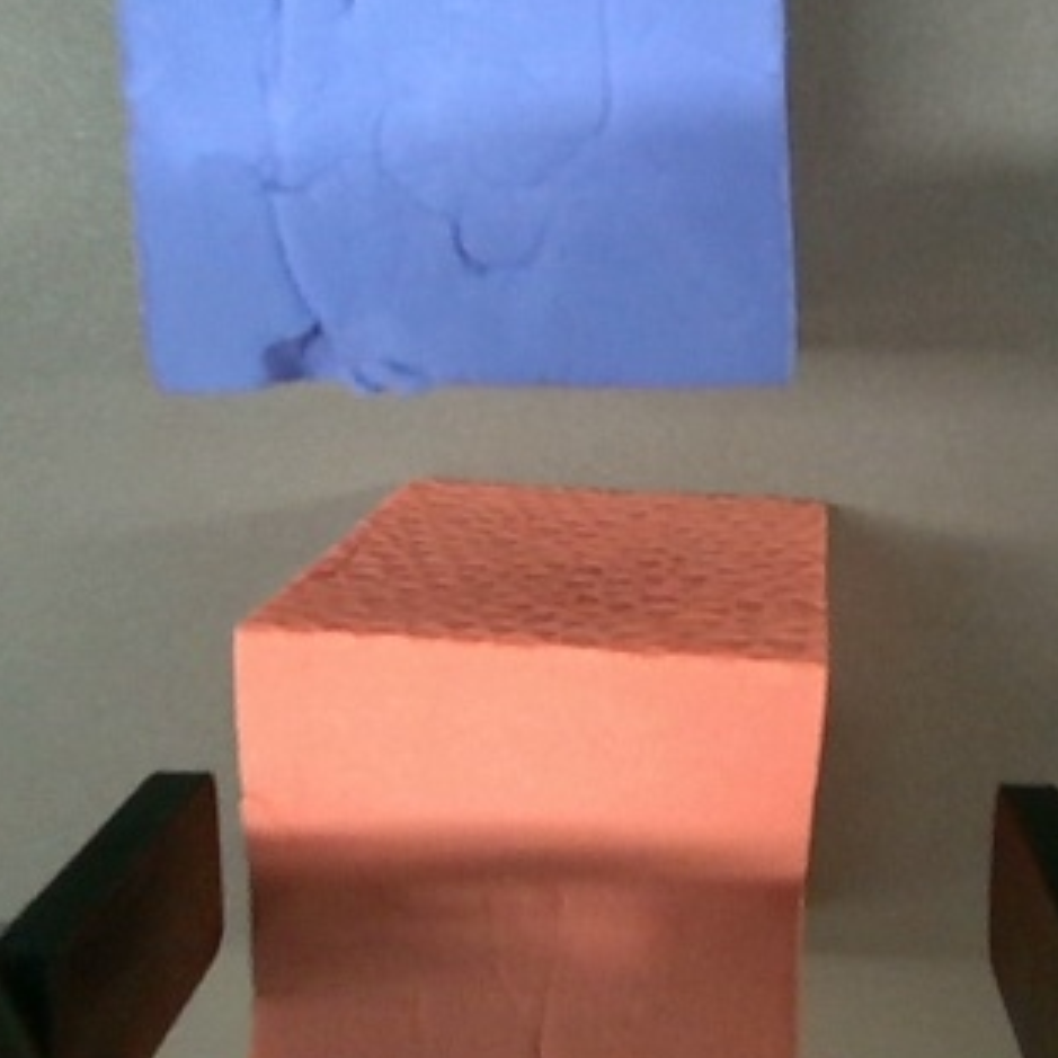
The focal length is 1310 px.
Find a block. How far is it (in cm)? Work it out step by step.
Location: (532, 711)
Opposite edges: (245, 821), (809, 821)
Size in the image = 809 - 245 = 564 px
True size ≈ 5.5 cm
Depth = focal length · true size / size in the image = 1310 · 5.5 / 564 = 12.8 cm
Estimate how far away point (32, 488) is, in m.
0.191
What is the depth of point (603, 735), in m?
0.125
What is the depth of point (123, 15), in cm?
11.8
